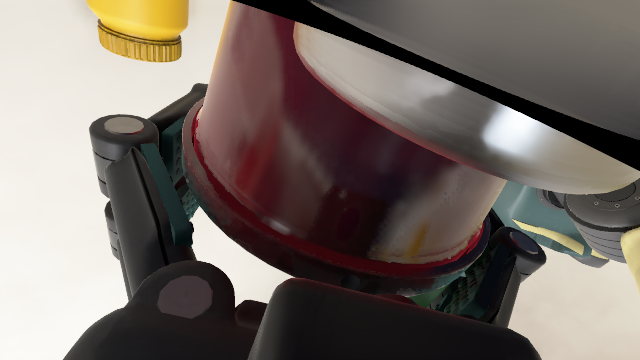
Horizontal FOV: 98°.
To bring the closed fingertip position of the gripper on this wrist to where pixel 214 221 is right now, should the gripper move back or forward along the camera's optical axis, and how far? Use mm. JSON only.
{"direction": "back", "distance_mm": 72}

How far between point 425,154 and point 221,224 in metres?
0.045

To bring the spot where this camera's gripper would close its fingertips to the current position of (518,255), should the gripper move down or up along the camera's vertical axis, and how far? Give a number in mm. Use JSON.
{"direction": "down", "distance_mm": 26}

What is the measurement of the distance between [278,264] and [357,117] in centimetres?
3.5

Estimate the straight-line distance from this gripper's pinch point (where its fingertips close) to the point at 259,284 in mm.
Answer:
1070

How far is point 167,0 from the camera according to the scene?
26.6 centimetres

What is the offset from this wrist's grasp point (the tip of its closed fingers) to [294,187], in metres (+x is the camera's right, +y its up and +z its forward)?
(-0.007, -0.004, -0.081)

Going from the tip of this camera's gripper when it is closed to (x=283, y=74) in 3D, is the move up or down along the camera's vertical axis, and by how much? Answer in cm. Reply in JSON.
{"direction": "up", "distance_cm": 1.7}

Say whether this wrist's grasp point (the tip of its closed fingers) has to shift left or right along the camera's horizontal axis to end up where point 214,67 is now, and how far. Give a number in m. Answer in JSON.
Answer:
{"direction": "left", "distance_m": 0.028}

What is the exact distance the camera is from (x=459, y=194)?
0.184 ft

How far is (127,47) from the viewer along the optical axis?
0.280 metres

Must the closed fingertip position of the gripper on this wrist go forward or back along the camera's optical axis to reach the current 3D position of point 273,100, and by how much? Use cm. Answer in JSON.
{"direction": "back", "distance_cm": 8.4}

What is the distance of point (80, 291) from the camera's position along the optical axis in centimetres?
55.4

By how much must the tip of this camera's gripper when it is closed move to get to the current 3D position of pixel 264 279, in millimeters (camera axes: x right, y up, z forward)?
(-220, -393, 960)

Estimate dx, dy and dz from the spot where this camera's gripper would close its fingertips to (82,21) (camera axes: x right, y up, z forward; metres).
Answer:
(-0.275, 0.180, 0.184)

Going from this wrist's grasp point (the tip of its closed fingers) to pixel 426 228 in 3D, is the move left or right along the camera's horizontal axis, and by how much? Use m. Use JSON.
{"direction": "right", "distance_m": 0.020}

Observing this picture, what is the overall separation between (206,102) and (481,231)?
8.6cm

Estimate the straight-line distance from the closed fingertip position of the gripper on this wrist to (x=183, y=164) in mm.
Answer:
73

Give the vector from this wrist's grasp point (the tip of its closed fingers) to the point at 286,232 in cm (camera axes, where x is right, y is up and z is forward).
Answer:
(-0.9, -1.3, -7.7)

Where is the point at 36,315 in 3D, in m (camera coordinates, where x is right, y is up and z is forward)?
(-0.530, -0.253, 0.522)
